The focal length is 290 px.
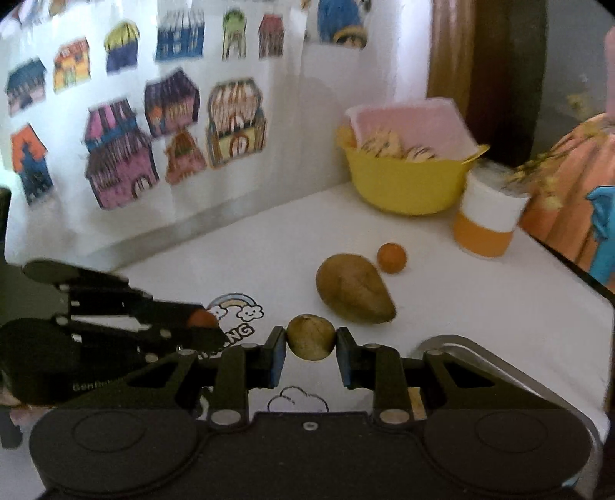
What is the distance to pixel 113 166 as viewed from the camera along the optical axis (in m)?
0.228

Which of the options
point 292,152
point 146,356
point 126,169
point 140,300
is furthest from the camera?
point 292,152

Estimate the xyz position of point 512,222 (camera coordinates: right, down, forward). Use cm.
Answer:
(23.8, -5.1, 27.5)

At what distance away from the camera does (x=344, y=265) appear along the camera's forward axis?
0.228m

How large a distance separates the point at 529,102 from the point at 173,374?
27.88 inches

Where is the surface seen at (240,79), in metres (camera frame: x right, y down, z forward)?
(-0.080, -0.213, 0.271)

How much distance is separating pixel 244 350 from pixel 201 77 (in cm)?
28.2

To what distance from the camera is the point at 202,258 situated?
1.024 feet

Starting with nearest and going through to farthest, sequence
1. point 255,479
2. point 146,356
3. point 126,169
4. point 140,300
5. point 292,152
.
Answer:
1. point 255,479
2. point 146,356
3. point 140,300
4. point 126,169
5. point 292,152

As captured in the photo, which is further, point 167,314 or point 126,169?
point 126,169

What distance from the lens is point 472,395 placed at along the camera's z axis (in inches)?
2.26

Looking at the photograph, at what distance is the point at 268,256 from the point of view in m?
0.316

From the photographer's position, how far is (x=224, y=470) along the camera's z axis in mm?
40

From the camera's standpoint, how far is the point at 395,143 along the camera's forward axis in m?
0.311

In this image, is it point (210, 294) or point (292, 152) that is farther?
point (292, 152)

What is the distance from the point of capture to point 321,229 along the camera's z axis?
0.360 m

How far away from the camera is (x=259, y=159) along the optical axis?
346 mm

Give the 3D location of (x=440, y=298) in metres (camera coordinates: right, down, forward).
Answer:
(0.129, 0.033, 0.265)

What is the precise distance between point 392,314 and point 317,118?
300mm

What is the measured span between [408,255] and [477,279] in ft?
0.287

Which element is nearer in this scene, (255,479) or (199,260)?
(255,479)

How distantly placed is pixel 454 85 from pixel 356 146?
0.705 feet

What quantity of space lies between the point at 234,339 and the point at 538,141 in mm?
669
